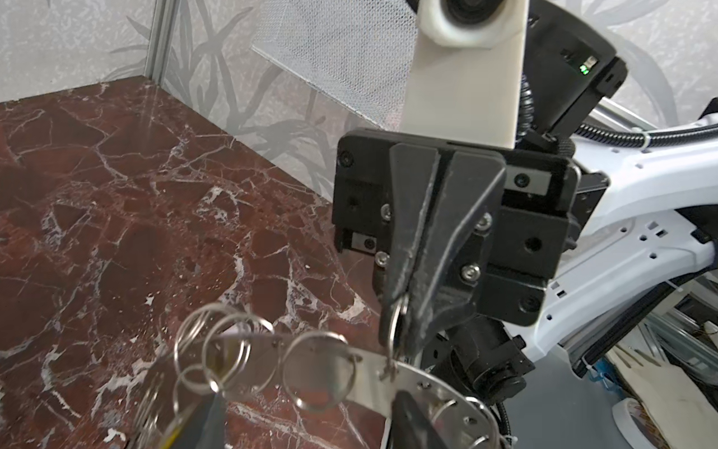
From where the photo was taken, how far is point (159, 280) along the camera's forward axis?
445 millimetres

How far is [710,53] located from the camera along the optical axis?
58.4 centimetres

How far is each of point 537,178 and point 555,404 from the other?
0.61 m

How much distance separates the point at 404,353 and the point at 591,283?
38.9 centimetres

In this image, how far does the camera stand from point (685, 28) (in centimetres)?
57.8

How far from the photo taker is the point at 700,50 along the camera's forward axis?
0.58m

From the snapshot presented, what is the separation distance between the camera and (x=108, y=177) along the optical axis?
512 millimetres

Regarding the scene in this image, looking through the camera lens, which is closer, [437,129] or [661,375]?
[437,129]

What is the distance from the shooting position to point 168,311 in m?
0.42

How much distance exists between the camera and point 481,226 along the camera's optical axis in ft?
0.52

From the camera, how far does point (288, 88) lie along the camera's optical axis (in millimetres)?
752

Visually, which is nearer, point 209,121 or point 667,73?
point 667,73

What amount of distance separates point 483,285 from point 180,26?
0.84 metres

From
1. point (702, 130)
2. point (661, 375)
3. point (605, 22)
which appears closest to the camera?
point (702, 130)

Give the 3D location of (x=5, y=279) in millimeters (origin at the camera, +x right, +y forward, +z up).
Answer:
(-369, 350, -55)

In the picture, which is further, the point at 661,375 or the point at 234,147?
the point at 661,375

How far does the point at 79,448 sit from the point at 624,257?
53.3 centimetres

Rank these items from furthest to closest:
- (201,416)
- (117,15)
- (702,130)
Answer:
(117,15) > (702,130) > (201,416)

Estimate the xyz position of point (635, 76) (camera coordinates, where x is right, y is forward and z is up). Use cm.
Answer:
(40.7, 61.5, 21.0)

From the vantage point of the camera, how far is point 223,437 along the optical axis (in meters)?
0.09

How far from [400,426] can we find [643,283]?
42.0 centimetres

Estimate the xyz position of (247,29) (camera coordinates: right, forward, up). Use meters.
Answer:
(-0.228, 0.721, 0.372)

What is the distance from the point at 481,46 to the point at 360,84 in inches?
21.04
